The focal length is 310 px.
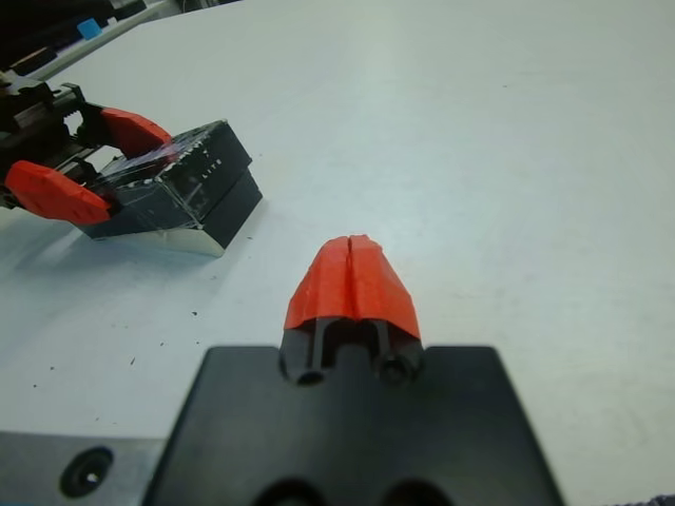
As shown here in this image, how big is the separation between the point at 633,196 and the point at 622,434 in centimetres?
10.5

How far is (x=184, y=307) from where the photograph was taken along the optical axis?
0.15 meters

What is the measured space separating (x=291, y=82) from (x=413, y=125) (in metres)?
0.15

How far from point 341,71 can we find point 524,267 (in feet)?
0.83

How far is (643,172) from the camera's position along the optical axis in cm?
14.2

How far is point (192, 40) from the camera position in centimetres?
46.6

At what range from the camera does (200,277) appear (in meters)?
0.16

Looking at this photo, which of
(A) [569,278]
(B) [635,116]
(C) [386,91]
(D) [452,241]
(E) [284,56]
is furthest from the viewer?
(E) [284,56]

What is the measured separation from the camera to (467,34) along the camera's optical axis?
0.896ft

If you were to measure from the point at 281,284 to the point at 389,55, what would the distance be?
9.96 inches

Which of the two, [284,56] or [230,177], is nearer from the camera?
[230,177]

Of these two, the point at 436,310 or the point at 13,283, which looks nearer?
the point at 436,310

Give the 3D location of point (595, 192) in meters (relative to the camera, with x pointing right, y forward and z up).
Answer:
(0.112, 0.141, 0.036)

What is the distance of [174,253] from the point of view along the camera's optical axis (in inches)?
6.98

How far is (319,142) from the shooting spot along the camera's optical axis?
21.9cm

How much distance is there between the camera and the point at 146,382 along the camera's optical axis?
0.13m

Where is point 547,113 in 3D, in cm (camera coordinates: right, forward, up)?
(11.8, 18.5, 9.4)

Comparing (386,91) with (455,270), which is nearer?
(455,270)

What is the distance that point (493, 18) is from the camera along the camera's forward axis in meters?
0.28

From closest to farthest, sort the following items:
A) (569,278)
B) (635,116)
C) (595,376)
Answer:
(595,376), (569,278), (635,116)

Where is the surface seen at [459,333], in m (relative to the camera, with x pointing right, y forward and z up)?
(0.040, 0.112, -0.022)

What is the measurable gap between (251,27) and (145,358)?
0.48 m

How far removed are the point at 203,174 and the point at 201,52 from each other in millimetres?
377
